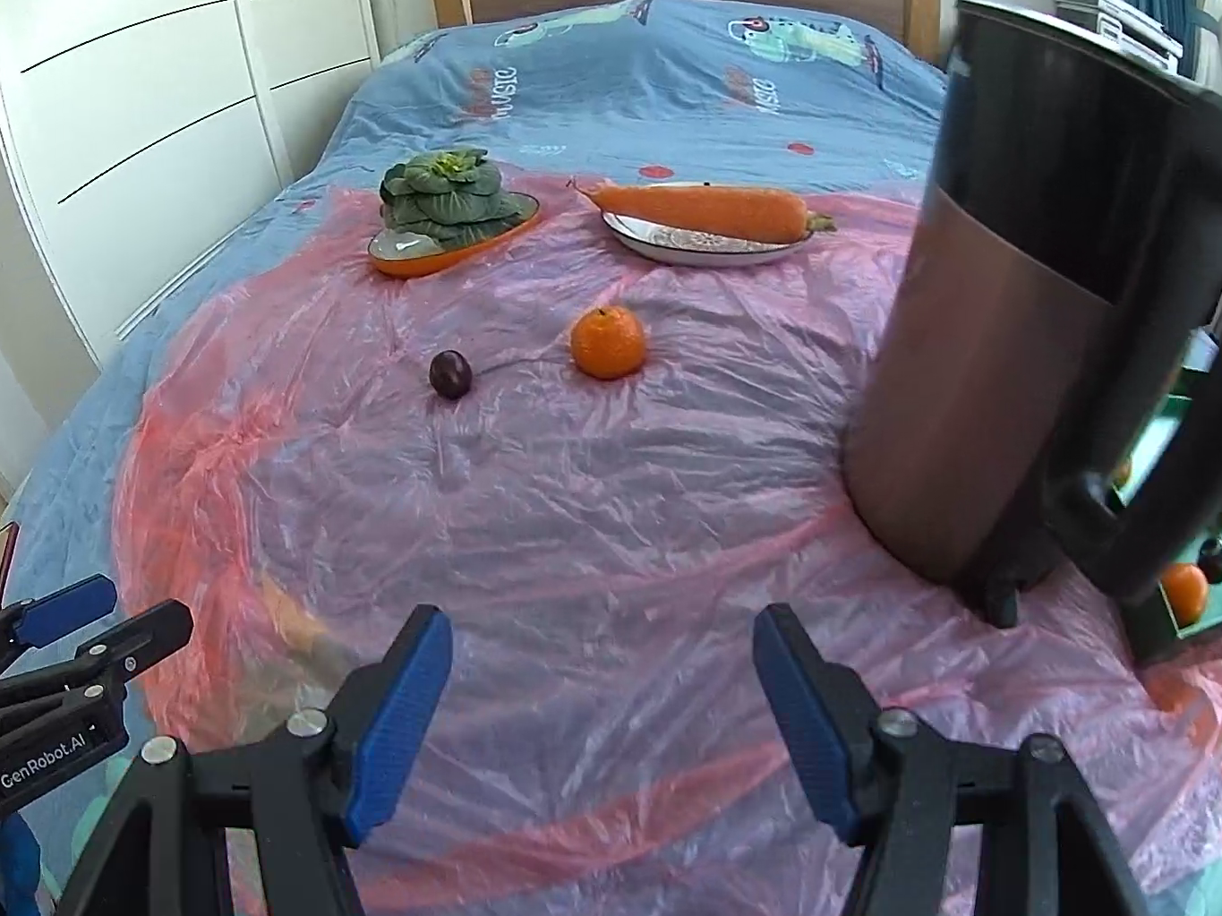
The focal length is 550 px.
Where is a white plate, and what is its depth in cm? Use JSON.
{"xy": [663, 249], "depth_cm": 40.0}
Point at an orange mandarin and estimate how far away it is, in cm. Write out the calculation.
Pixel: (607, 343)
Endpoints: (568, 342), (646, 342)
Span in the image = 646 - 568 = 78 px
Real span ~ 4.6 cm
Depth = focal length * real span / span in the image = 550 * 4.6 / 78 = 32.4 cm
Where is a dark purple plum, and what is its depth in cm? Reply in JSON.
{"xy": [450, 374], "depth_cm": 31.6}
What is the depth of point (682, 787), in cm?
16.6
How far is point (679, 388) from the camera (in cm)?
30.2
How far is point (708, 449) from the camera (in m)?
0.273
